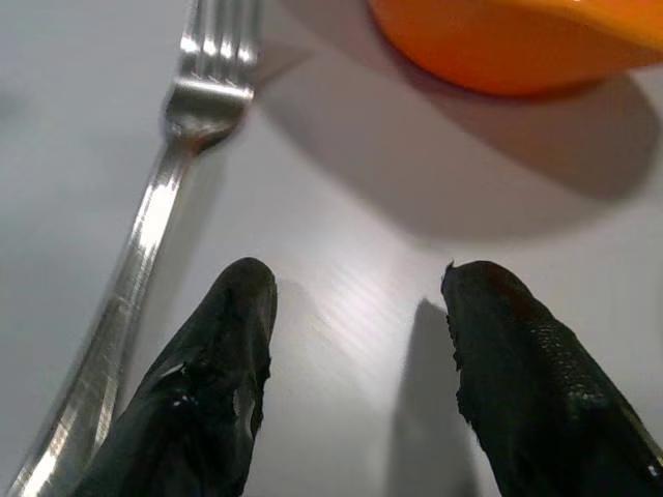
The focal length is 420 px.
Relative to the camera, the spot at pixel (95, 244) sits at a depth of 10.5 cm.
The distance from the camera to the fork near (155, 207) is 11.0 cm.
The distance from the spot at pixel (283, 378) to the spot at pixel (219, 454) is 3.5 cm.
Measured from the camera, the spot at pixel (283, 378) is 9.8 cm away.
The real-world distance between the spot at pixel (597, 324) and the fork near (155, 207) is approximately 12.5 cm.
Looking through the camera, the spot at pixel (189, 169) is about 11.8 cm away.
